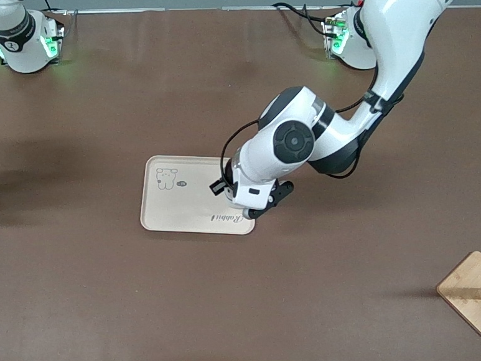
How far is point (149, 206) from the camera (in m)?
1.122
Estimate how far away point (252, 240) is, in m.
1.080
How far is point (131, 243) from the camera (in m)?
1.085
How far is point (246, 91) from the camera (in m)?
1.245
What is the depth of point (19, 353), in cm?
99.6
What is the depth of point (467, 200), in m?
1.111
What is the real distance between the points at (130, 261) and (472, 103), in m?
1.102
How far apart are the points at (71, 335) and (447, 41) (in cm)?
141.8
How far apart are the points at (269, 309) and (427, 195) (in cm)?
54.3
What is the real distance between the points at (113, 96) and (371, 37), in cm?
79.4
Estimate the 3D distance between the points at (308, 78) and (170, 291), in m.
0.765
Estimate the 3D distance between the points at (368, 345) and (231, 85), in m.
0.803
